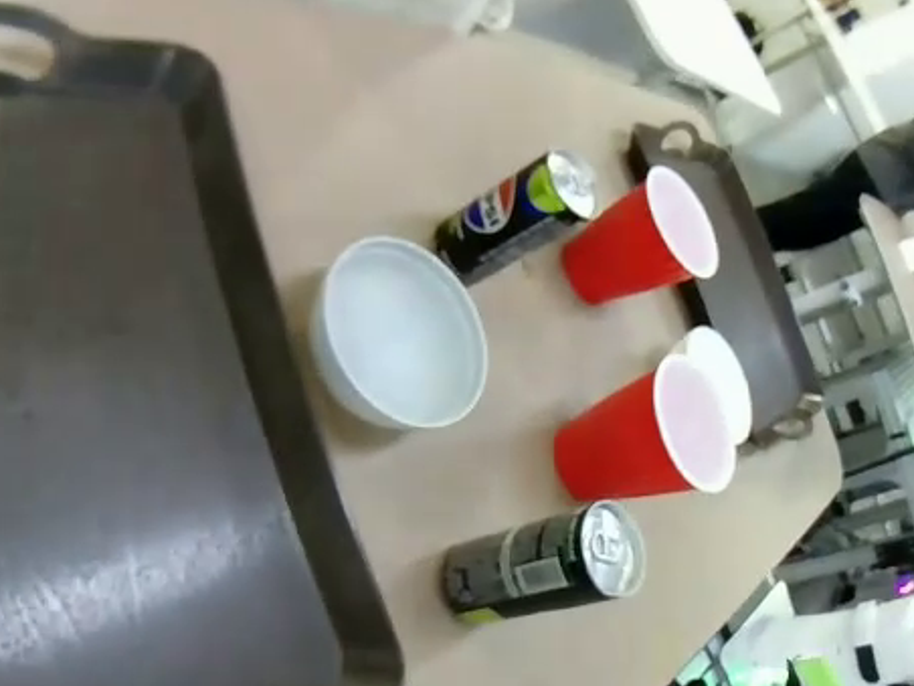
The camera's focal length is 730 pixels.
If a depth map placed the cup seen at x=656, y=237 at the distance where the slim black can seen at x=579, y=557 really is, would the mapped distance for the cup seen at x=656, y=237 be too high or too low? too low
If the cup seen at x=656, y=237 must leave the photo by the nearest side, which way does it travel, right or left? right
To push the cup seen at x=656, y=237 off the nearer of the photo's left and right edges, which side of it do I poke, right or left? left
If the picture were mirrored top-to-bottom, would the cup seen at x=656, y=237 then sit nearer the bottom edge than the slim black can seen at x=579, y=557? yes
